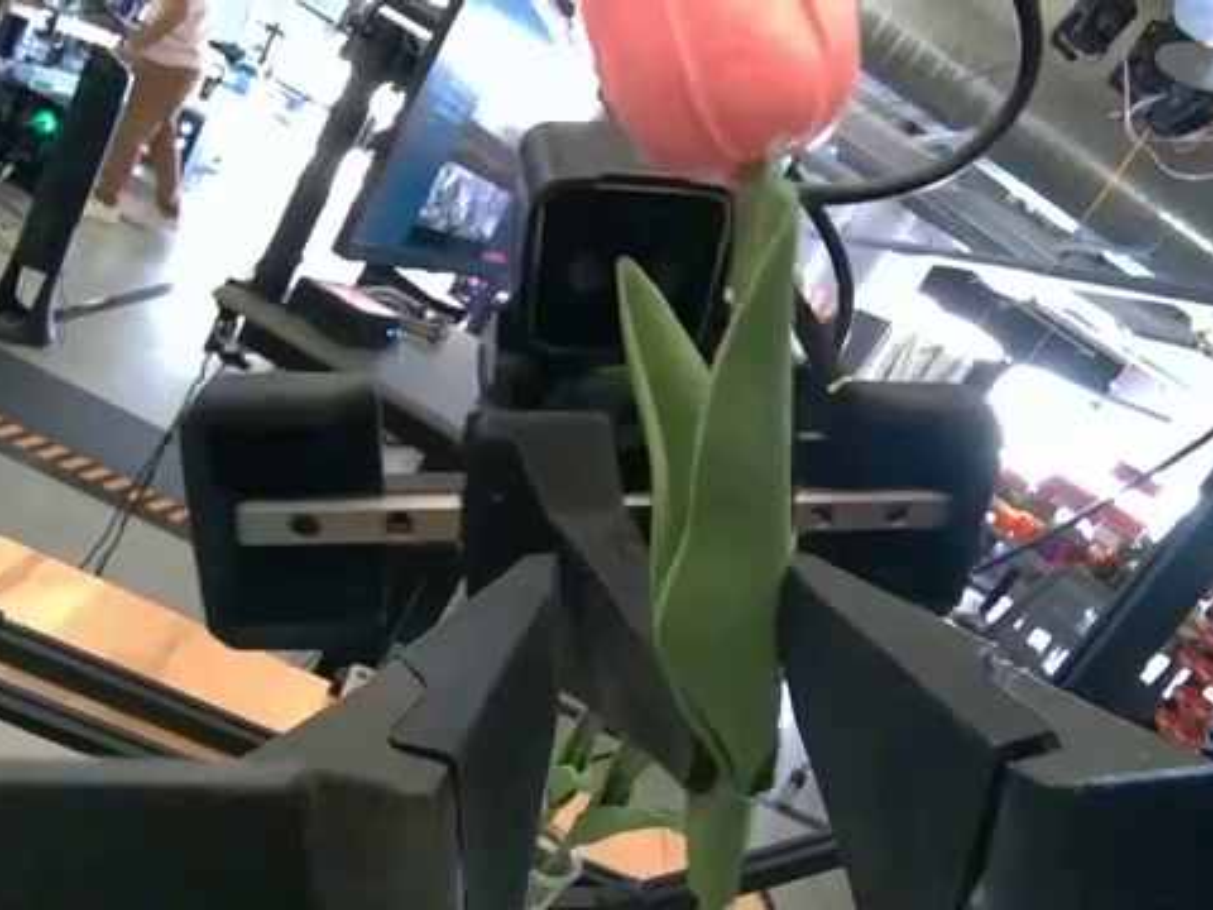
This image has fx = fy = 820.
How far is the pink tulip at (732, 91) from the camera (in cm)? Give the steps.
Real span ≈ 2.9 cm
Edge pixels: (602, 91), (852, 91)
Apparent span = 852 - 602 = 250 px
Depth = focal length * real span / apparent span = 820 * 2.9 / 250 = 9.5 cm
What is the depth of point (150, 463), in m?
2.367
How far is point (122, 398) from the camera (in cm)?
269.6
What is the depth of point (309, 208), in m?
1.075
